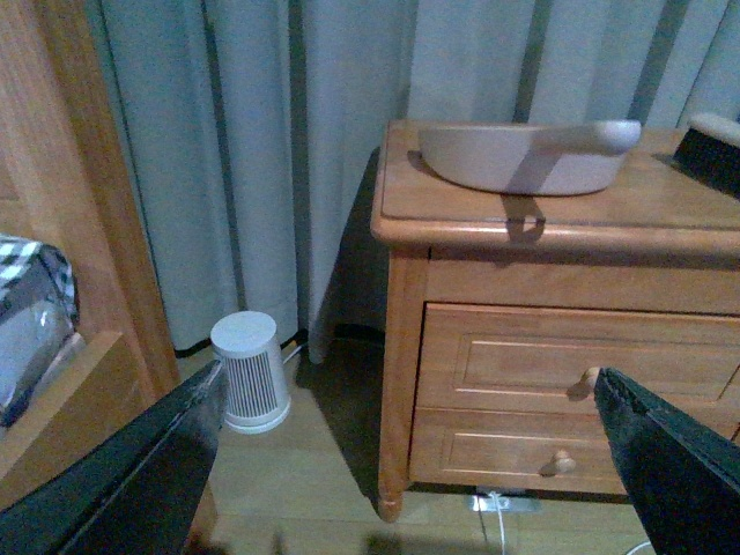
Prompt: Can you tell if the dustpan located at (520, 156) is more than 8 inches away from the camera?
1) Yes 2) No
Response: 1

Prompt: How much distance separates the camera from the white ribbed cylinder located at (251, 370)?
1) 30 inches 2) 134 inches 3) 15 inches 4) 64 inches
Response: 1

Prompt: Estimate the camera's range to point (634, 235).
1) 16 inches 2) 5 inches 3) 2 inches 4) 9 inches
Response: 1

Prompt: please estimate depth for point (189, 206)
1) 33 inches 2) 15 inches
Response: 1

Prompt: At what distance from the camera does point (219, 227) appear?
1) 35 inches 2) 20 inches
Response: 1

